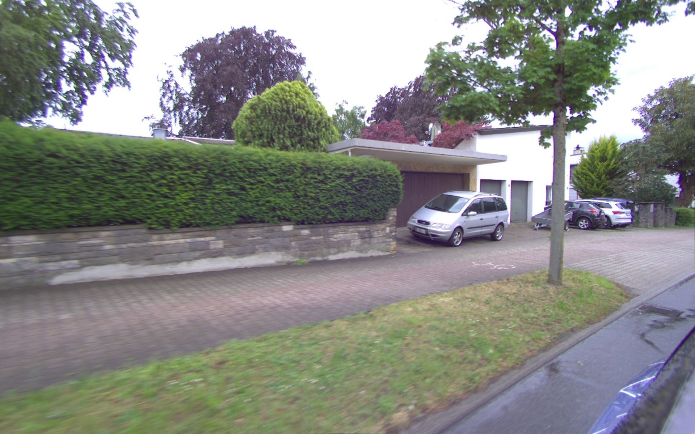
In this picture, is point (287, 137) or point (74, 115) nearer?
point (287, 137)

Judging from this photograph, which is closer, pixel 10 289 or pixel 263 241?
pixel 10 289

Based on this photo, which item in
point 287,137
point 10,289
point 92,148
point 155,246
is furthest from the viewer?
point 287,137

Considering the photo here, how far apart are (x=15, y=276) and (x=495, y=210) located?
43.0 ft

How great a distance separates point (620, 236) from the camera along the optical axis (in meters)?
16.1

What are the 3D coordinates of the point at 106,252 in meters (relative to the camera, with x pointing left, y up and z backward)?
(3.78, -0.61, -5.75)

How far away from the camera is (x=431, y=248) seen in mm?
10980

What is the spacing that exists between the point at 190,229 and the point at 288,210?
2028 mm

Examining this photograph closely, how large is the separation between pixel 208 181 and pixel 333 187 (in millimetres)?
2845

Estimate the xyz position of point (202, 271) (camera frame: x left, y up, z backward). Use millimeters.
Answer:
(2626, -1047, -6713)

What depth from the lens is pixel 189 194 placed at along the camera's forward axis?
6.46 m

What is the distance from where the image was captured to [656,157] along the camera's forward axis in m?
26.8

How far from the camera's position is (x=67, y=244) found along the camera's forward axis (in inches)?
213

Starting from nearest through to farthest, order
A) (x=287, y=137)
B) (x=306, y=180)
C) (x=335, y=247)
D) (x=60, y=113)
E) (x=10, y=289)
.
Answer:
(x=10, y=289), (x=306, y=180), (x=335, y=247), (x=287, y=137), (x=60, y=113)

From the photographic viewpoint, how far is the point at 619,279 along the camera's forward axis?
7562 mm

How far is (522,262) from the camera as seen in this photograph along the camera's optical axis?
883cm

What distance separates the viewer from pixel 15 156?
4.94 meters

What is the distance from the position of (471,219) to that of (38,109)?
22283mm

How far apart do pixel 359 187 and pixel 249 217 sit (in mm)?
2833

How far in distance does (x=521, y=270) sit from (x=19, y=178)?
8987mm

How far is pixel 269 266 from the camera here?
731 centimetres

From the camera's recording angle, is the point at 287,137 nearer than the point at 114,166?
No

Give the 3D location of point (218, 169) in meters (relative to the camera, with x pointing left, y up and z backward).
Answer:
(2.33, 0.78, -6.72)
